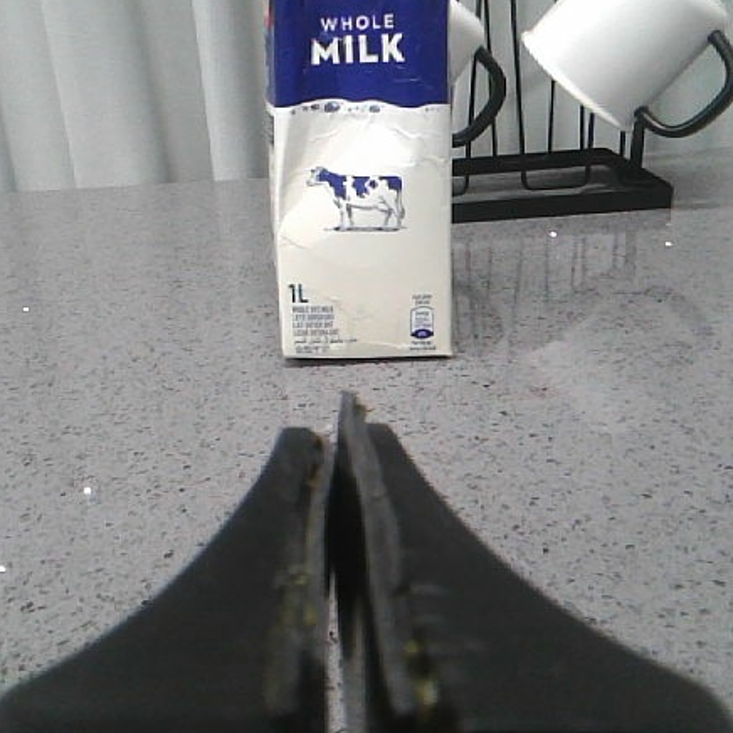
Measured sideways from the fingers, the position of the carton at 362,147 is 0.6 in right.
In image space, the end effector points at the carton at 362,147 after moving up.
The remaining forward travel before the fingers are even with the carton at 362,147 is 9.0 in.
